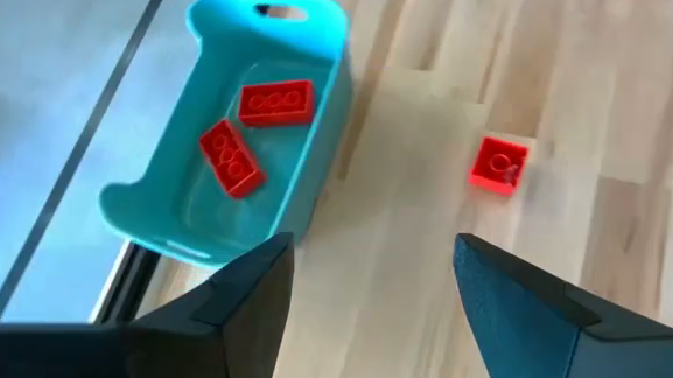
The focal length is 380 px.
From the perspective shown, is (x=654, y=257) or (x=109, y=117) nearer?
(x=654, y=257)

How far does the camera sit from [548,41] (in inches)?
11.56

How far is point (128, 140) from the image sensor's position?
1488mm

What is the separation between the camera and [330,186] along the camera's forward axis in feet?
1.01

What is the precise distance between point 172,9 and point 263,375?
6.339 feet

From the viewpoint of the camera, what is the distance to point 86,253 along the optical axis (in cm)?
137.6

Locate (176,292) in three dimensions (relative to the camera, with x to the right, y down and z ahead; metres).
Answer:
(-0.133, 0.086, 0.318)

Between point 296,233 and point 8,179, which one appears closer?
point 296,233

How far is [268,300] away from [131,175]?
154.6cm

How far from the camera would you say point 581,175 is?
257 mm

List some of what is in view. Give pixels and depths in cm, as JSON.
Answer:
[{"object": "small red block", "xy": [500, 163], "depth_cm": 25.8}]

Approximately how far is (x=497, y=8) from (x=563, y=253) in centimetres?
20.9

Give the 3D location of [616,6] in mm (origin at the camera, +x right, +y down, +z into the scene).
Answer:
(220, -143, 286)

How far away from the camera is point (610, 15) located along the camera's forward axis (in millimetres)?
286

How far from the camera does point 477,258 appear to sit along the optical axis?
0.292ft

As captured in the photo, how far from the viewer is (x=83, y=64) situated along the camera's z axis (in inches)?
67.33

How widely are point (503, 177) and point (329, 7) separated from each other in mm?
171

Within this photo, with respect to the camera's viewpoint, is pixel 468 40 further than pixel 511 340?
Yes
